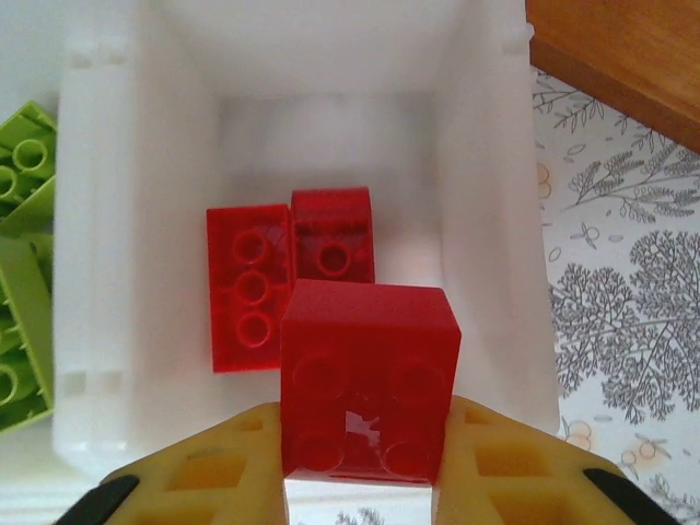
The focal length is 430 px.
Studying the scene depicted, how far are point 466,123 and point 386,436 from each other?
0.355 ft

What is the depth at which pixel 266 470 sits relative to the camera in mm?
64

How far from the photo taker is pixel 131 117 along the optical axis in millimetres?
117

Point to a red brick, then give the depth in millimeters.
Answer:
(370,372), 77 millimeters

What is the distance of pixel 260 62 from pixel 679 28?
0.18 meters

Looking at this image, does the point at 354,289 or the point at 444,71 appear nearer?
the point at 354,289

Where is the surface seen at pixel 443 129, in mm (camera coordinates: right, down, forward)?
(39, -57, 182)

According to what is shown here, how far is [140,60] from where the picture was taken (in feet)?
0.40

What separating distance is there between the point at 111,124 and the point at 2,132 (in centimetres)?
9.5

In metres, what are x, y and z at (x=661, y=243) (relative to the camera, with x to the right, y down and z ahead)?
(0.141, -0.009, 0.193)

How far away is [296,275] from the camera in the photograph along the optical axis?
16.6 cm

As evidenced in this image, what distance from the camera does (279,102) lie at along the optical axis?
193 millimetres

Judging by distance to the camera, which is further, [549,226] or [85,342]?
[549,226]

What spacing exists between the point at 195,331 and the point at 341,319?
95mm

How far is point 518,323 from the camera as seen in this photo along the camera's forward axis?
0.369 feet

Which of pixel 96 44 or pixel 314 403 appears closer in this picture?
pixel 314 403

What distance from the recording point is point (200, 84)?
6.68 inches

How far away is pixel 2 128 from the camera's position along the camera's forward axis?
0.560 feet
